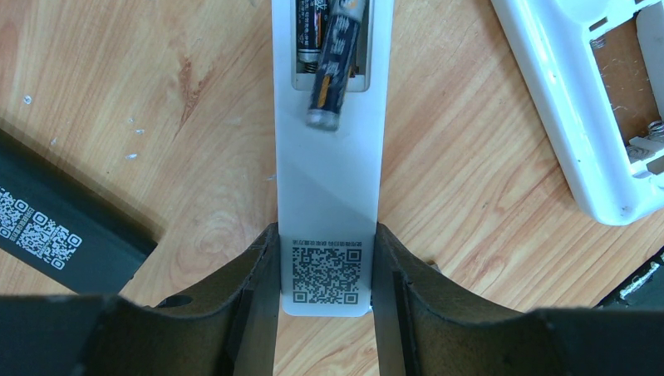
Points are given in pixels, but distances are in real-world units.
### What's the spatial distance between the spot at pixel <323, 86> and the spot at pixel <657, 240>?
162 millimeters.

### Depth of the spot at pixel <323, 86> from the viewer?
105 millimeters.

### Next: the spot at pixel <582, 81> or the spot at pixel <179, 124>, which is closer to the camera?
The spot at pixel <582, 81>.

### Who is nearer to the camera, the spot at pixel <649, 165> or the spot at pixel <581, 265>?
The spot at pixel <649, 165>.

### Quick one: depth of the spot at pixel <110, 70>?
127 millimeters.

